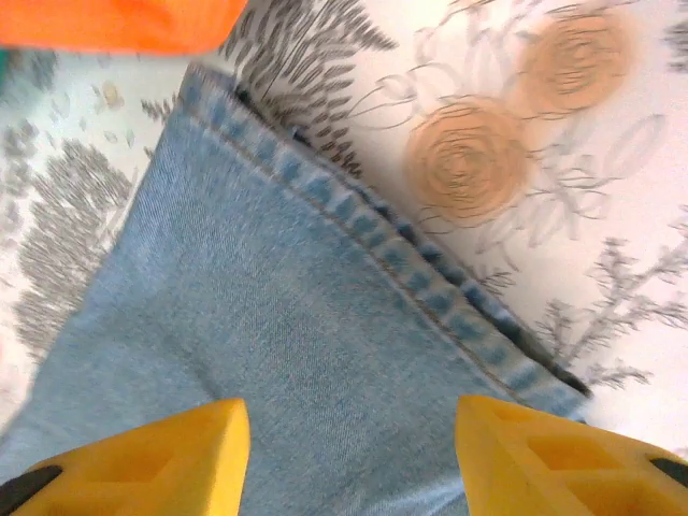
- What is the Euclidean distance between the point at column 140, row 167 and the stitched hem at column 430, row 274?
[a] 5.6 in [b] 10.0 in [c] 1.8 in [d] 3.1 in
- [a] 5.6 in
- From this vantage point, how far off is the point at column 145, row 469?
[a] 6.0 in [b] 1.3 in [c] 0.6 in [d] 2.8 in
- [d] 2.8 in
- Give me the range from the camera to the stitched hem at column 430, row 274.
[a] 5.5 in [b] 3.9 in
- [a] 5.5 in
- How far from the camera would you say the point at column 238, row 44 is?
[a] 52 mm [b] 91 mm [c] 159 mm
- [c] 159 mm
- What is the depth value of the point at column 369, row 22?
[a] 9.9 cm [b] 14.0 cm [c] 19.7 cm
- [b] 14.0 cm
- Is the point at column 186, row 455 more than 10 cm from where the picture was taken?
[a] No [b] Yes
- [a] No
